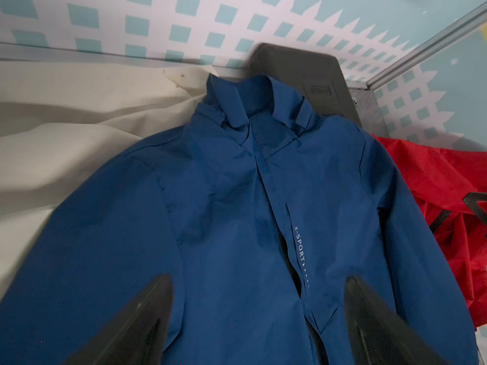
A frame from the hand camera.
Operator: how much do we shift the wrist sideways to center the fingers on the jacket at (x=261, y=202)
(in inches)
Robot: 0.3in to the right.
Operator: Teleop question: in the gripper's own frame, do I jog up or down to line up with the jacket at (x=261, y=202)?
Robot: Down.
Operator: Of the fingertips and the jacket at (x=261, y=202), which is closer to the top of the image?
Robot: The jacket at (x=261, y=202).
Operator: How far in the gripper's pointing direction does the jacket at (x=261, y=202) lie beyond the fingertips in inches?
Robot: 7.5in.
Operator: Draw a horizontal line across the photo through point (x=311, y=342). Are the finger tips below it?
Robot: No.
